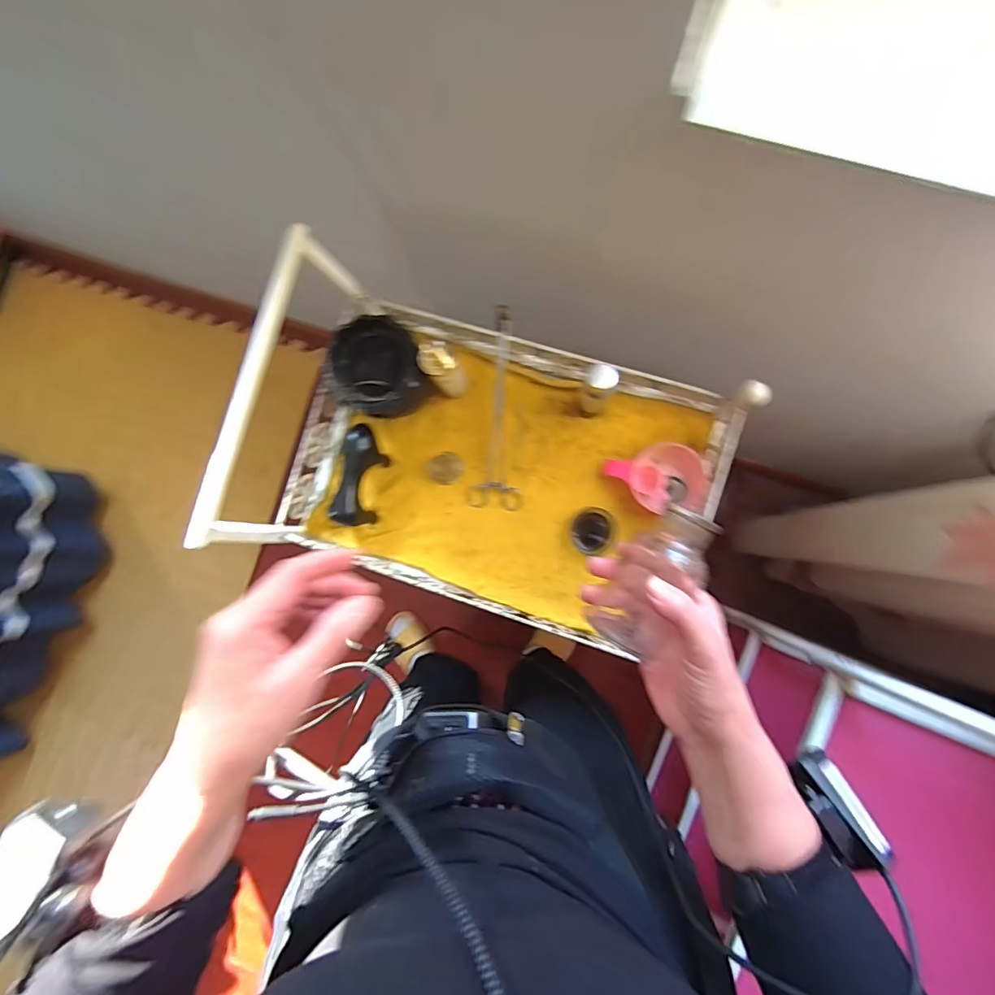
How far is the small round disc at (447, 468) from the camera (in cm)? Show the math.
Edge pixels: (425, 468), (464, 468)
Actual size across the line of sight ≈ 5.3 cm
Size in pixels = 464 - 425 = 39 px
Focal length ≈ 490 px
Distance from the camera = focal length · actual size / size in pixels = 490 · 5.3 / 39 = 66.6 cm
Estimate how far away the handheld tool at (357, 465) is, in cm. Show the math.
Edge pixels: (367, 424), (346, 527)
Actual size across the line of sight ≈ 13.7 cm
Size in pixels = √((367 - 346)² + (527 - 424)²) = 105 px
Distance from the camera = focal length · actual size / size in pixels = 490 · 13.7 / 105 = 63.9 cm
